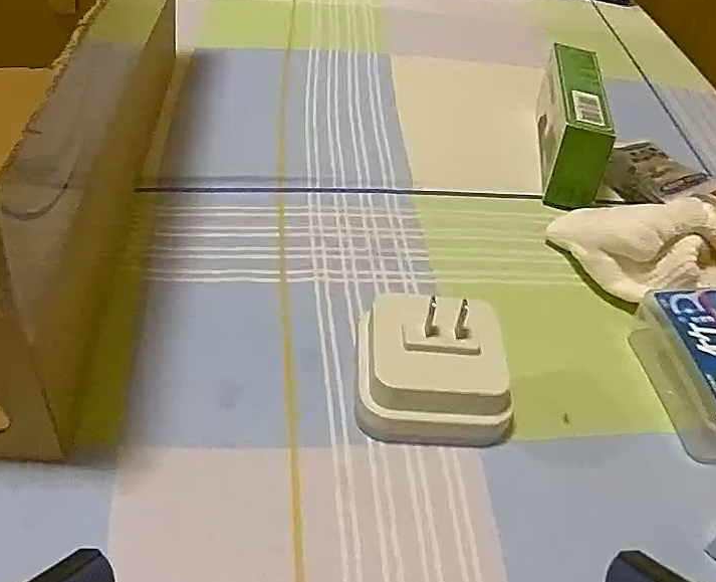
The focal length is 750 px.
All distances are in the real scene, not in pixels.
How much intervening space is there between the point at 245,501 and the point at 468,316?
0.121 m

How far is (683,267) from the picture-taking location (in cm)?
35.1

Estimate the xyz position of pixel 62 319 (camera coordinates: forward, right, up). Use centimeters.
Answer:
(26.1, -10.9, -0.9)

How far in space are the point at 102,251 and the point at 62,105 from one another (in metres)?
0.100

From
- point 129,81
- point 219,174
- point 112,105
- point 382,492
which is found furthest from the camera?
point 219,174

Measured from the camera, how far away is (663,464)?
30.4cm

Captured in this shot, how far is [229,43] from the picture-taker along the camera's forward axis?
1.779ft

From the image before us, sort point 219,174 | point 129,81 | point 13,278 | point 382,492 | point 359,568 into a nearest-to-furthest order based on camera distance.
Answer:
point 13,278 < point 359,568 < point 382,492 < point 129,81 < point 219,174

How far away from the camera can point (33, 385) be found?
9.25 inches

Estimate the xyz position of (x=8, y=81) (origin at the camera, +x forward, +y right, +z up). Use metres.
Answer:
(0.477, -0.246, 0.153)

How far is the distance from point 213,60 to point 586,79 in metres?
0.260

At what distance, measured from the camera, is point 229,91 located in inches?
19.29

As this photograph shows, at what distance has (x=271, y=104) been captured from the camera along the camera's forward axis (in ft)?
1.586

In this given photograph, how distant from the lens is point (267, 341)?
0.334m

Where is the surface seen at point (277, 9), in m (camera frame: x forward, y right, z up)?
(0.597, -0.067, 0.237)

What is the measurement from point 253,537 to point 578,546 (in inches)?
4.94

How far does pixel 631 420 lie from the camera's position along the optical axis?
0.321m

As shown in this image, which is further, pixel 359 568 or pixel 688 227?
pixel 688 227

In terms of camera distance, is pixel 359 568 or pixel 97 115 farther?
pixel 97 115

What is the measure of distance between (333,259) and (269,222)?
0.142 feet

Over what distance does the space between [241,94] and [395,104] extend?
0.103 meters

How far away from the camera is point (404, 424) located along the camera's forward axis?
291mm

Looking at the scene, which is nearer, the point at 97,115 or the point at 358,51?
the point at 97,115
